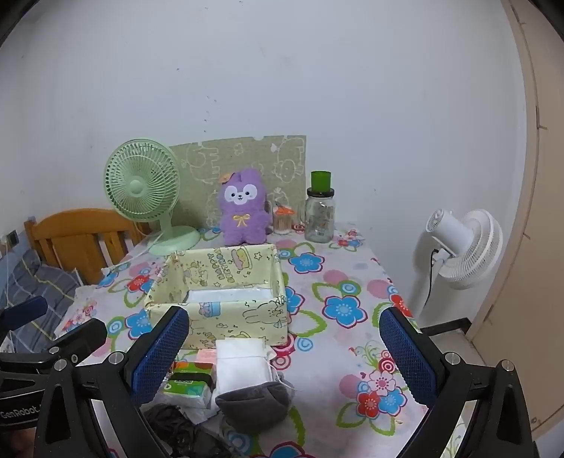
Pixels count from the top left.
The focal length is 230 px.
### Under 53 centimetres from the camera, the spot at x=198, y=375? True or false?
true

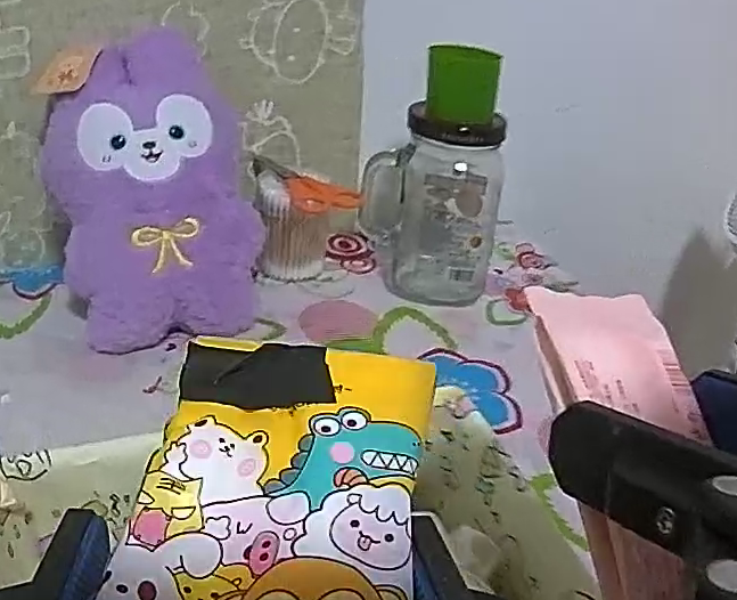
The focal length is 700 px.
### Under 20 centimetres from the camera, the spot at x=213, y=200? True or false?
false

